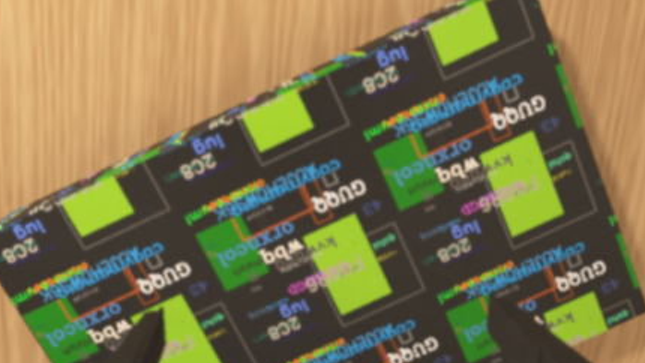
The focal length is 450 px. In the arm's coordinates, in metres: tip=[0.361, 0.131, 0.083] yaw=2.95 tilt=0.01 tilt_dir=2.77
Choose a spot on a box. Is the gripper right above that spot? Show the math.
Box: pixel (332, 245)
Going straight down, the gripper lands at: (310, 235)
Gap right in the picture ≈ 0.007 m
Gap up in the picture ≈ -0.004 m
Picture right, in the arm's axes = (cos(yaw), sin(yaw)) = (cos(2.95), sin(2.95)) = (-0.982, 0.190)
Picture up, in the arm's axes = (-sin(yaw), cos(yaw)) = (-0.190, -0.982)
Move = gap right · picture right + gap up · picture up = 0.007 · (-0.982, 0.190) + (-0.004) · (-0.190, -0.982) = (-0.006, 0.005) m
New position = tip + move = (0.361, 0.131) + (-0.006, 0.005) = (0.355, 0.136) m
Length of the move = √((-0.006)² + 0.005²) = 0.008 m
Lined up (within 0.02 m)? 0.008 < 0.02, so yes
